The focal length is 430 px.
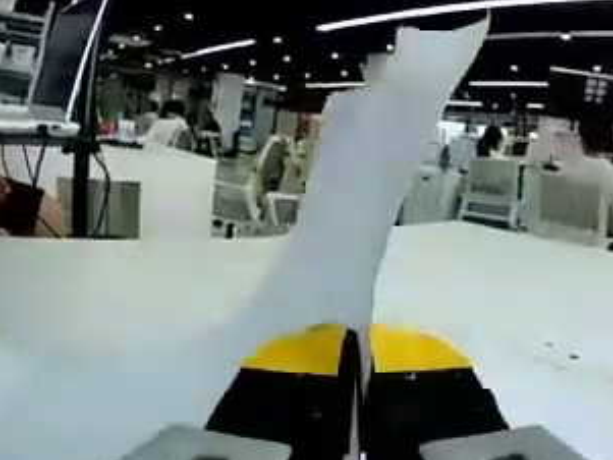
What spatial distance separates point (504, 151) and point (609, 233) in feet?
6.152

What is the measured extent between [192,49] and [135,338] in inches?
224.76

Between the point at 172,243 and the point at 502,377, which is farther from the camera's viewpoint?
the point at 172,243

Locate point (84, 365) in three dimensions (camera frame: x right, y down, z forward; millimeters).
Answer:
(-151, 100, 256)

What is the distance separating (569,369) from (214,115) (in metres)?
5.469

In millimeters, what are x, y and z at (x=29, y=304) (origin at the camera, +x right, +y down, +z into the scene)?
(-246, 80, 323)

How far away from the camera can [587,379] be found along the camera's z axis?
0.286 metres

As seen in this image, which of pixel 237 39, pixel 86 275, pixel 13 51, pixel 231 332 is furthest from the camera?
pixel 237 39

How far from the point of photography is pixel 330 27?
15.888 feet

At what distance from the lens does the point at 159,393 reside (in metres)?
0.252

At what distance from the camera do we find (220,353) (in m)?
0.321

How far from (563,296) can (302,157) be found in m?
2.352

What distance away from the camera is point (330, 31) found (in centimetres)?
495.8

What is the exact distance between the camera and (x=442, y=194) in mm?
3602

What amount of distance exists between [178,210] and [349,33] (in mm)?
3981

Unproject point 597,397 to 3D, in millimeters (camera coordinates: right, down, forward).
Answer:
(214, 145, 258)

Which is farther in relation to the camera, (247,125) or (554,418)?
(247,125)

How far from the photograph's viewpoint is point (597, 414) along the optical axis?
238mm

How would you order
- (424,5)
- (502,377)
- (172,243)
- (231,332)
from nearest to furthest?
(502,377), (231,332), (172,243), (424,5)

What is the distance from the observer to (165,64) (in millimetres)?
5344

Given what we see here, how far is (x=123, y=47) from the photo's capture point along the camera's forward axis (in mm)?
5248

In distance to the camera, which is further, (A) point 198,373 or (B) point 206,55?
(B) point 206,55

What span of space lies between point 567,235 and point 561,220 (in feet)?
0.292
